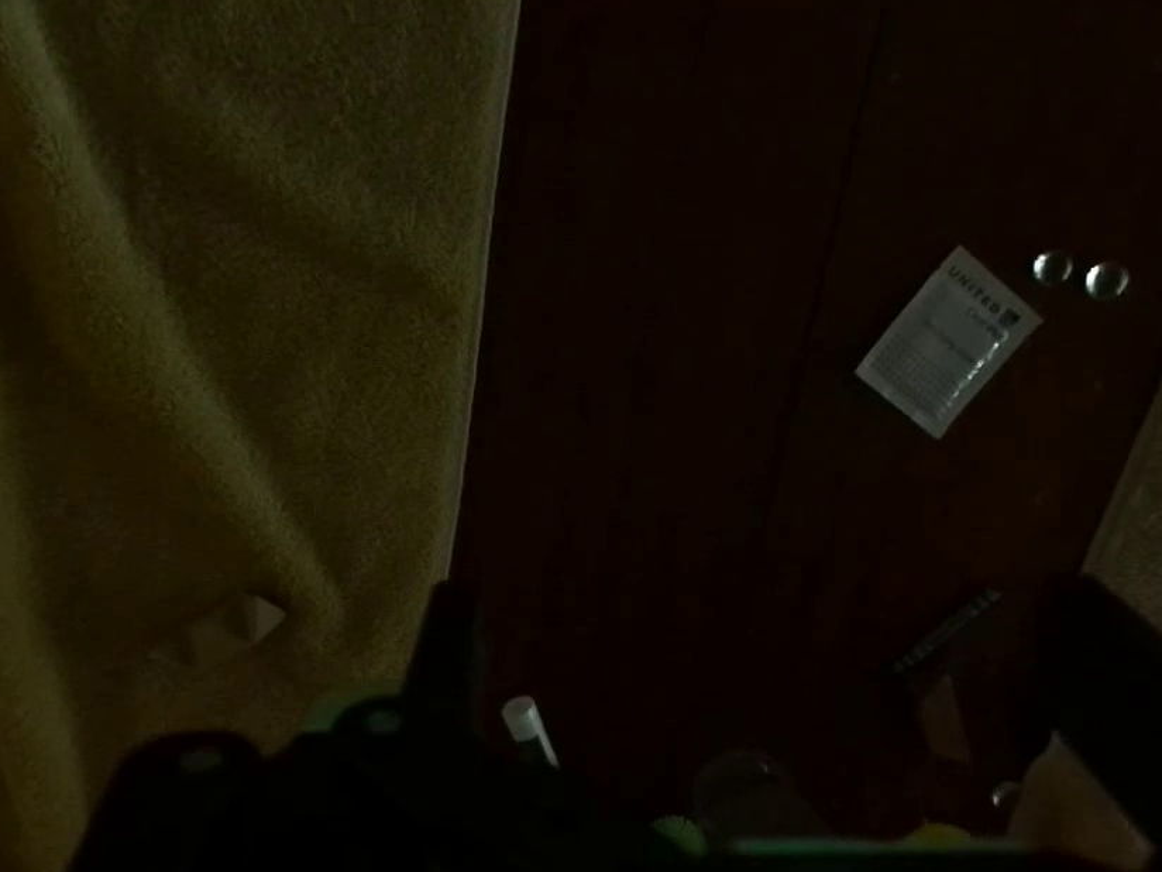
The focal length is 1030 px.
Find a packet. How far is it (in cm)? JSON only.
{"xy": [946, 342], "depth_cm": 50.9}
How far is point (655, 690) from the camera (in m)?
0.577
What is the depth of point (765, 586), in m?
0.560
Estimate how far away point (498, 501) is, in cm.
52.2
